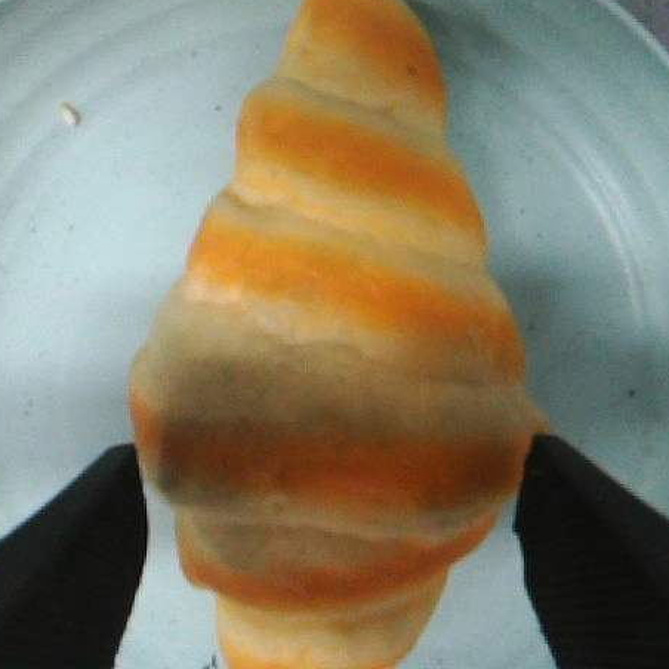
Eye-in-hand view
Across the image, toward the bread, which way does the pale green plate @ (25, 236) need to go? Left or right?
right

The direction from the bread to the pale green plate @ (25, 236) in the image: down or up?
up

Does the gripper overshoot the pale green plate @ (25, 236) with its fingertips when it advances 3.7 inches in its pointing direction?
yes

